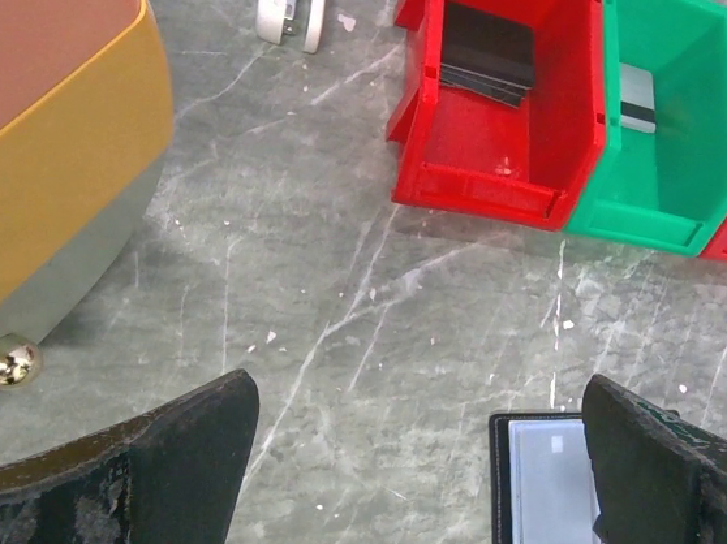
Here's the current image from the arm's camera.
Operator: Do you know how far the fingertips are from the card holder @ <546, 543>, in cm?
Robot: around 25.9 centimeters
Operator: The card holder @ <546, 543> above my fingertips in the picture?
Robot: no
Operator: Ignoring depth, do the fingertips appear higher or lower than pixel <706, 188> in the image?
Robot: lower
